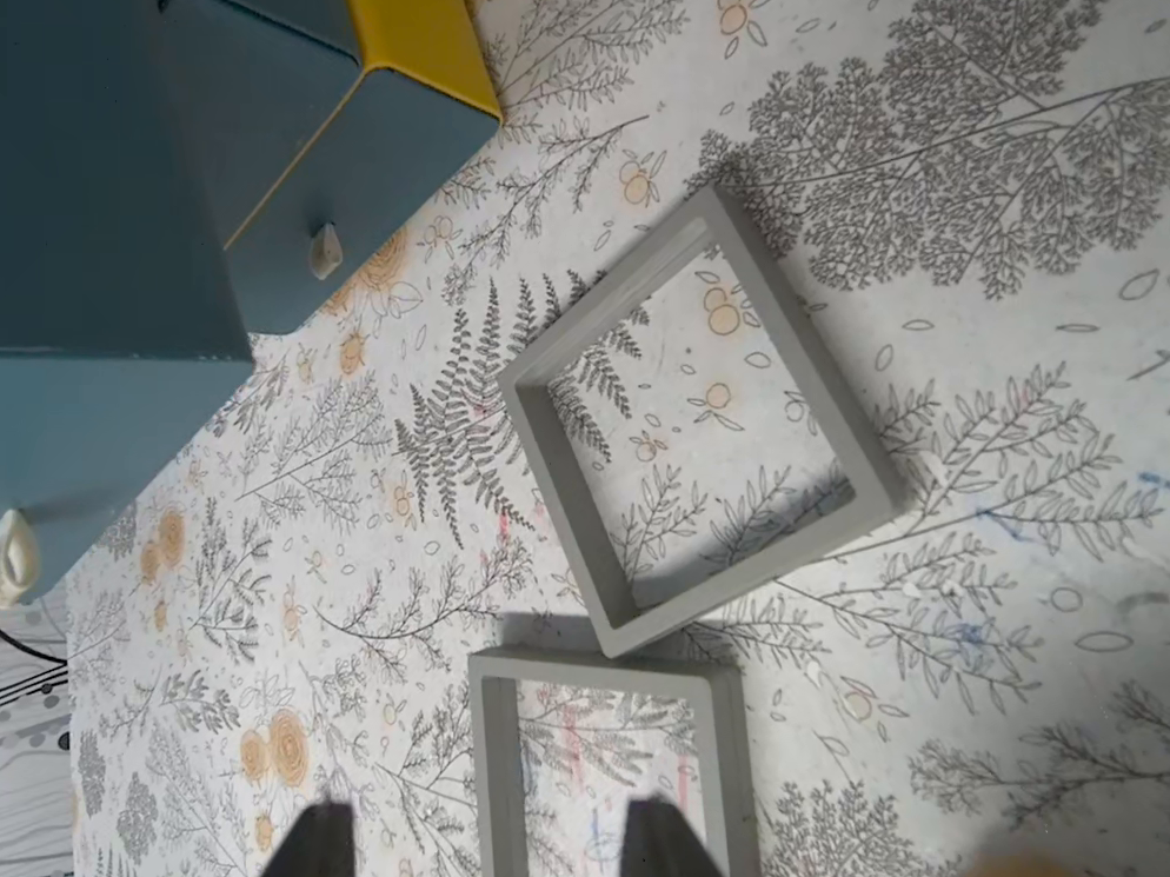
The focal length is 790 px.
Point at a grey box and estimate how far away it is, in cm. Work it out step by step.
Pixel: (704, 225)
Endpoints: (606, 274), (761, 584)
Span in pixels = sqrt((761 - 606)^2 + (584 - 274)^2) = 347 px
Real span ≈ 10.9 cm
Distance = focal length * real span / span in pixels = 790 * 10.9 / 347 = 24.8 cm
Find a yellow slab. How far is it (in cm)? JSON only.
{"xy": [406, 4], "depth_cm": 31.5}
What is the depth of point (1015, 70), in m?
0.212
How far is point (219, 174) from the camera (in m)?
0.308
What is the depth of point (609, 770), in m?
0.295
